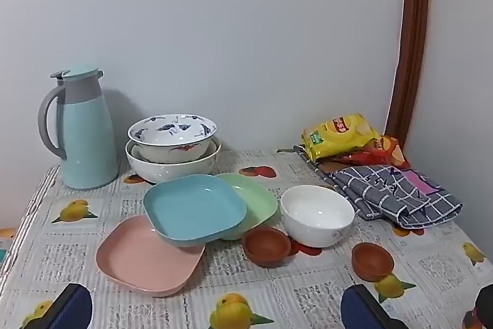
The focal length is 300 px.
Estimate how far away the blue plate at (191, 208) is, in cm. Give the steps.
Actual size ~ 13.8 cm
Opposite edges: (151, 223), (238, 195)
Apparent size = sqrt((238 - 151)**2 + (223 - 195)**2) = 91 px
Depth = focal length * actual size / apparent size = 300 * 13.8 / 91 = 45.5 cm
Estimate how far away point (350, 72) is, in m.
0.701
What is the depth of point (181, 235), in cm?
42.3
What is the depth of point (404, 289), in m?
0.374
